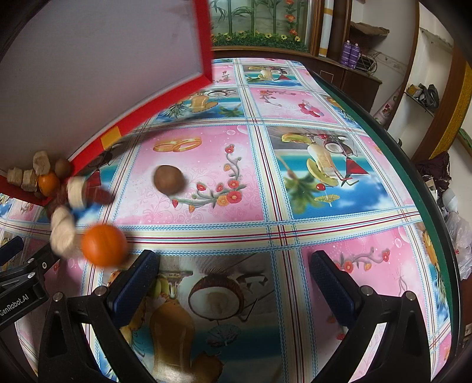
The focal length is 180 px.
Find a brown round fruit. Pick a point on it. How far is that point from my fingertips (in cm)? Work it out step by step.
Where the fingertips would meet: pixel (235, 249), depth: about 12.9 cm
Brown round fruit: pixel (169, 181), depth: about 13.9 cm
Ahead = object depth - fingertip depth = 13.9 - 12.9 = 1.0 cm
Right of the fingertips: about -5.3 cm
Down from the fingertips: about -5.1 cm
Distance = sqrt(ahead^2 + right^2 + down^2) = sqrt(1.0^2 + (-5.3)^2 + (-5.1)^2) = 7.4 cm
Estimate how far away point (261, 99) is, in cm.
25.7
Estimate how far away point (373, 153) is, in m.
0.187
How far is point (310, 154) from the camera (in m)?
0.176
